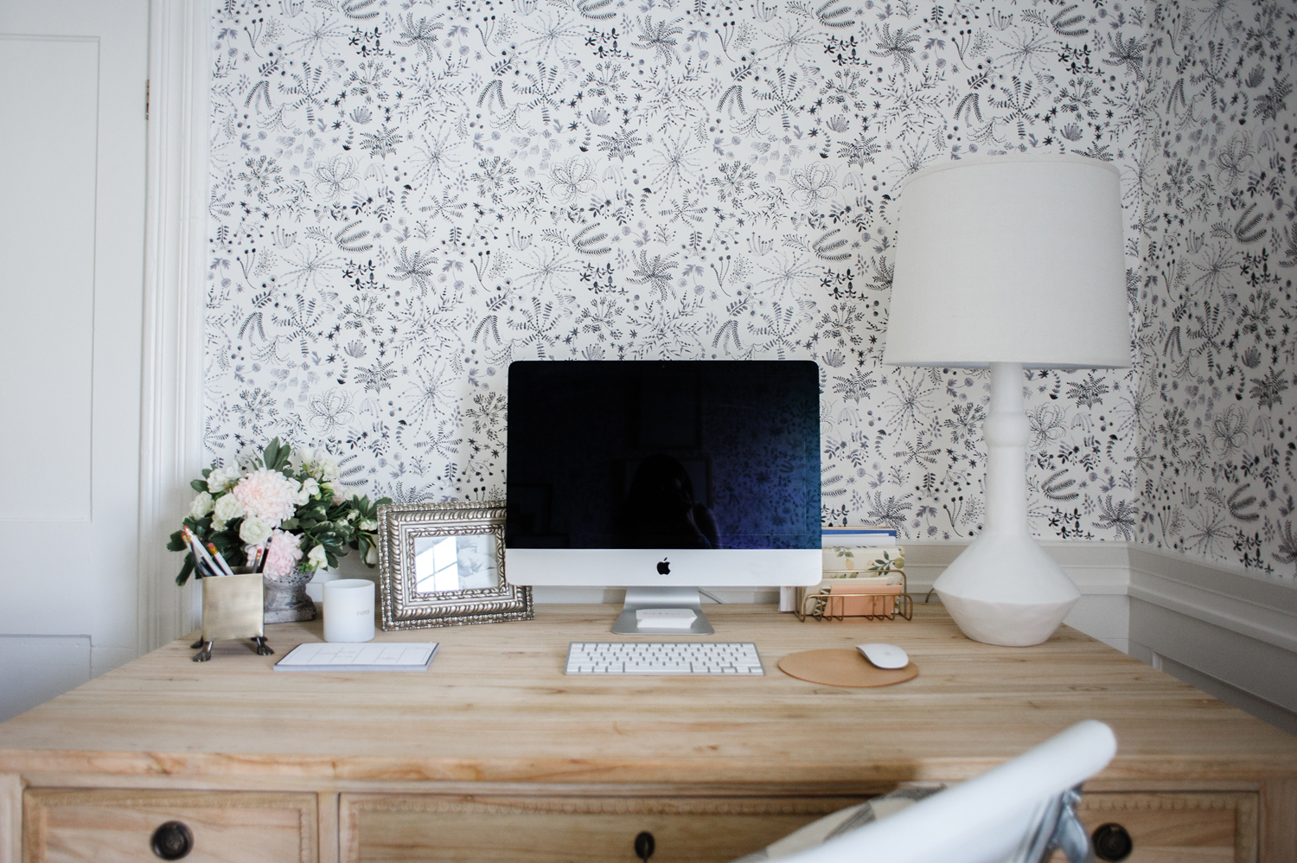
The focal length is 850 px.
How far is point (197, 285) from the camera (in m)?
1.573
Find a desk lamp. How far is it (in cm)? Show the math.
Pixel: (1008, 319)
Opposite edges: (1004, 642), (1012, 156)
Size in pixels = √((1012 − 1004)² + (642 − 156)²) = 486 px
Real size ≈ 72.0 cm
Distance = focal length × real size / size in pixels = 850 × 72.0 / 486 = 125.9 cm
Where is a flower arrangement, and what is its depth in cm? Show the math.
Pixel: (279, 513)
Opposite edges: (191, 513), (375, 515)
Size in pixels = √((375 − 191)² + (515 − 513)²) = 184 px
Real size ≈ 30.6 cm
Distance = focal length × real size / size in pixels = 850 × 30.6 / 184 = 141.4 cm
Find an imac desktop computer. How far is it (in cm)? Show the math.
Pixel: (663, 479)
Opposite edges: (507, 482), (819, 479)
Size in pixels = √((819 − 507)² + (482 − 479)²) = 312 px
Real size ≈ 51.8 cm
Distance = focal length × real size / size in pixels = 850 × 51.8 / 312 = 141.1 cm
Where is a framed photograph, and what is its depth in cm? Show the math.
Pixel: (445, 566)
Opposite edges: (378, 538), (531, 598)
Size in pixels = √((531 − 378)² + (598 − 538)²) = 164 px
Real size ≈ 27.9 cm
Distance = focal length × real size / size in pixels = 850 × 27.9 / 164 = 144.6 cm
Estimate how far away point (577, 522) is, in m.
1.415
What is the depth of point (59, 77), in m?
1.571
